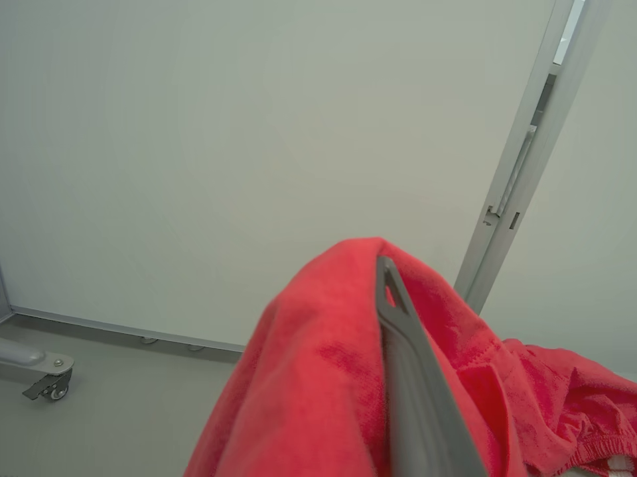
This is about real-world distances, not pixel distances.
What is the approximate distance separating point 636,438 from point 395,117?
503 mm

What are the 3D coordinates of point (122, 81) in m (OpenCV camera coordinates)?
(-0.318, -0.257, 0.557)

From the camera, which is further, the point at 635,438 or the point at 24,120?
the point at 24,120

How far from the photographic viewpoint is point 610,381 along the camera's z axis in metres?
0.266

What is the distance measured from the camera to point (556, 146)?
0.527 metres

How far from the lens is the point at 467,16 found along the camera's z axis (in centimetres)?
46.5

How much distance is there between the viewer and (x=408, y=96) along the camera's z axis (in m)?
0.522

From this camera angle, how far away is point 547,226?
0.579 meters

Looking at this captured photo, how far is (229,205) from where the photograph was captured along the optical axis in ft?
2.062

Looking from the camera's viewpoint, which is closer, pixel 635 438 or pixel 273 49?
pixel 635 438

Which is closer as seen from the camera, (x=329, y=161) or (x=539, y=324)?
(x=329, y=161)

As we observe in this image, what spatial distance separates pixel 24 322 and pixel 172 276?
1.462ft

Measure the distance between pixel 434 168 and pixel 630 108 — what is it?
352 millimetres

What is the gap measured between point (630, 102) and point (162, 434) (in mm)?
1026

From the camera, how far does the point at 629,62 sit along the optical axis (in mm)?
458

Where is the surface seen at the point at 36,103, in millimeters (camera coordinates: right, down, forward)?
(-480, -231, 588)

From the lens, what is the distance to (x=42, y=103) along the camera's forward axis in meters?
0.586
